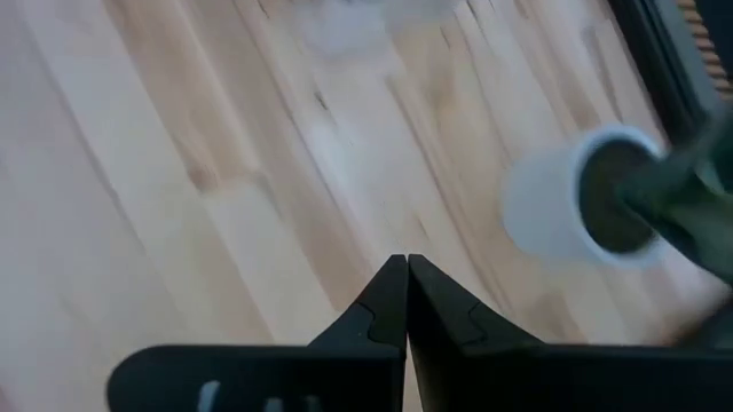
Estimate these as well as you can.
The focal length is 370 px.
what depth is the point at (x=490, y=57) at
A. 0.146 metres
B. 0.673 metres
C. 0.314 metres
C.
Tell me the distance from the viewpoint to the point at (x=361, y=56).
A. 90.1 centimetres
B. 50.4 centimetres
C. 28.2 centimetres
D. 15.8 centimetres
C.
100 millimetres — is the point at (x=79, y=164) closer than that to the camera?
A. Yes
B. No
B.
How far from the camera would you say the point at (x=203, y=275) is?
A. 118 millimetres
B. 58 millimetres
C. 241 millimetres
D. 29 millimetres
C.
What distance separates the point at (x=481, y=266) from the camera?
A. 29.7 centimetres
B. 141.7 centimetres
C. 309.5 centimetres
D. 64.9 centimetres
A.
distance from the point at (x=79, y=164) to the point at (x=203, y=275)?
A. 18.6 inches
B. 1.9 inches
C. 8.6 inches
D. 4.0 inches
D.
